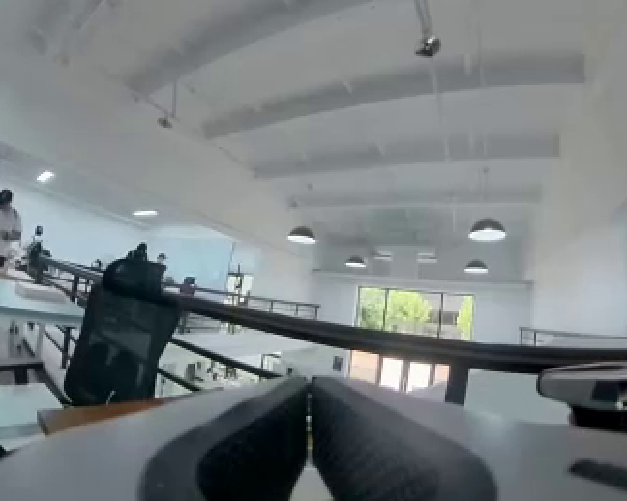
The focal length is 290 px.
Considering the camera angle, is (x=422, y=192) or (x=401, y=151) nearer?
(x=401, y=151)

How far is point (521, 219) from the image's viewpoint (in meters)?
4.88

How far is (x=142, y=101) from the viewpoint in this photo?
345.6cm

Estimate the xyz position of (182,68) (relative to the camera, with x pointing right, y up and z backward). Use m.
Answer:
(-1.535, 2.145, -2.885)

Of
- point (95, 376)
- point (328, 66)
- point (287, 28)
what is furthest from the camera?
point (328, 66)

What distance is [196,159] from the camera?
4.53 meters

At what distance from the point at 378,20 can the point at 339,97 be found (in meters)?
1.23

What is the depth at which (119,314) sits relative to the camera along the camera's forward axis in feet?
3.64

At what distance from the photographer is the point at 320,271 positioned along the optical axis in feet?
18.93

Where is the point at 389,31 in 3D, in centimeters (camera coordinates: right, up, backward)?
(78.2, 217.0, -242.4)

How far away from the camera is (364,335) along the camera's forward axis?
890mm

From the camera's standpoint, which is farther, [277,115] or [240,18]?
[277,115]

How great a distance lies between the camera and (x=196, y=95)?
139.59 inches

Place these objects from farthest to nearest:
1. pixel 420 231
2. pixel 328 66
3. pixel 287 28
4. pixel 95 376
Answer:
1. pixel 420 231
2. pixel 328 66
3. pixel 287 28
4. pixel 95 376

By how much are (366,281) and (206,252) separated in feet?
10.14

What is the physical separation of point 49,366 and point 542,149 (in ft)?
21.03

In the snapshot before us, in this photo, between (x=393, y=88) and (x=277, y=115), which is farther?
(x=277, y=115)

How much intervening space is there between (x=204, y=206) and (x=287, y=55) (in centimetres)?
289.1

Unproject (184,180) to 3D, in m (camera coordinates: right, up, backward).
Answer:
(-2.094, 1.127, -4.401)

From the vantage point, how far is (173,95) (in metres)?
3.50

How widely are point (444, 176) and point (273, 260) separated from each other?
3.40m

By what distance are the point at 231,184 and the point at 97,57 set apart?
3052 millimetres

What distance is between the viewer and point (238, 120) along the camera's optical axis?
416.9cm
